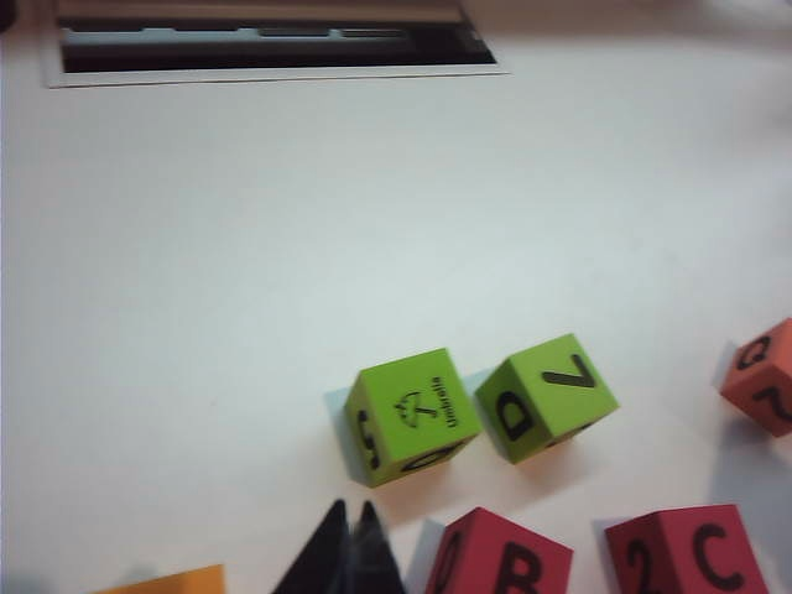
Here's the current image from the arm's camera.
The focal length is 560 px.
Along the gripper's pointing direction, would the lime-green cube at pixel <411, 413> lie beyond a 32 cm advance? Nope
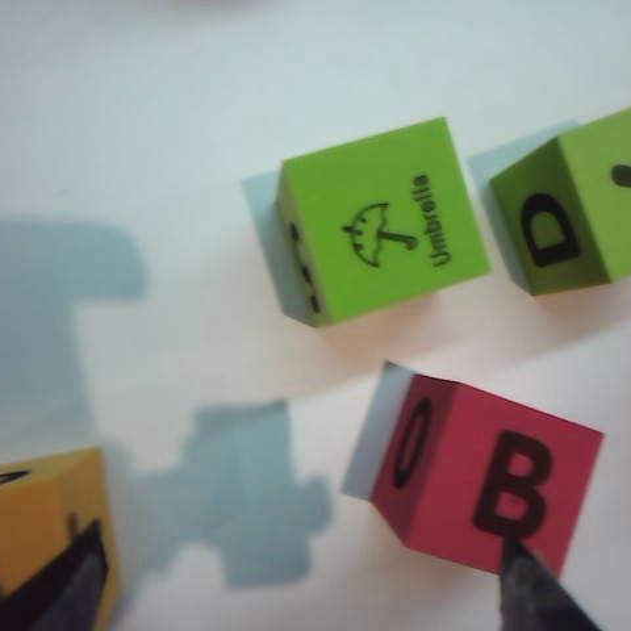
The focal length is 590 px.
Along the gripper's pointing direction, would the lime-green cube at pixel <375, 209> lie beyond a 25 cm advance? Nope
